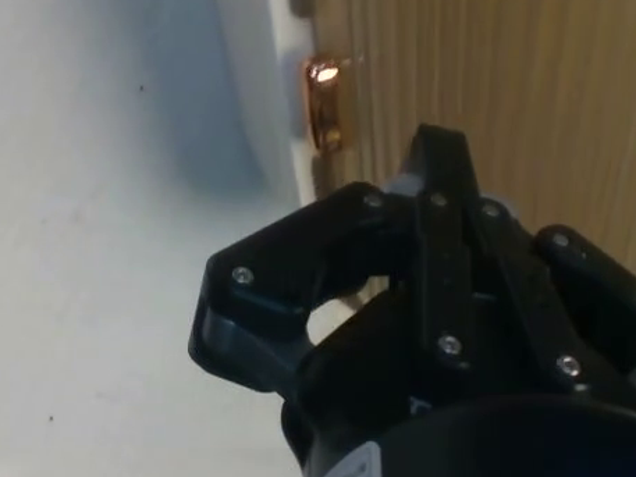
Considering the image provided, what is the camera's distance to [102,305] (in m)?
0.544

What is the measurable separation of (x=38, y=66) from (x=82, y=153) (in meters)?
0.057

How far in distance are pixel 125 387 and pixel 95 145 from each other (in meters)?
0.200

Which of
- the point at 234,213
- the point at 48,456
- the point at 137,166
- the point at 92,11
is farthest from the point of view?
the point at 48,456

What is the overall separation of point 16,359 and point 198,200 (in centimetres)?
15.5

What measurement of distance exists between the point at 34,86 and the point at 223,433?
0.343 metres

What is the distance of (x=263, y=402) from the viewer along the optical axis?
679 mm

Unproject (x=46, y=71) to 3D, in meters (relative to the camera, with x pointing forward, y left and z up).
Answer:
(0.437, 0.137, 0.084)

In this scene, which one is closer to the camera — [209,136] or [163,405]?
[209,136]

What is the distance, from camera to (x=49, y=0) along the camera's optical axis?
418mm

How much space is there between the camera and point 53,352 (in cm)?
54.9

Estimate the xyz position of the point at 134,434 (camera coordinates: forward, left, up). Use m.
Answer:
(0.633, 0.138, -0.148)

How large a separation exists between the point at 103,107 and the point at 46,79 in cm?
3.4

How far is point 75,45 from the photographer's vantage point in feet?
1.432

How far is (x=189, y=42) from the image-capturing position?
46.3 centimetres

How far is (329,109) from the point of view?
1.053 ft

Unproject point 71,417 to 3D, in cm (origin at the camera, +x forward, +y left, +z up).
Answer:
(59.2, 17.3, -12.6)

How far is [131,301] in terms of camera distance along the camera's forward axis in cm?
55.3

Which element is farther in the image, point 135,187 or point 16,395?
point 16,395

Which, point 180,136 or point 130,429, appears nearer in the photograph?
point 180,136

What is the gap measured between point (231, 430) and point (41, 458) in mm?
151

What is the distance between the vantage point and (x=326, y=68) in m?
0.313

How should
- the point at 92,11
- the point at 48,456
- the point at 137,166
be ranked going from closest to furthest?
1. the point at 92,11
2. the point at 137,166
3. the point at 48,456
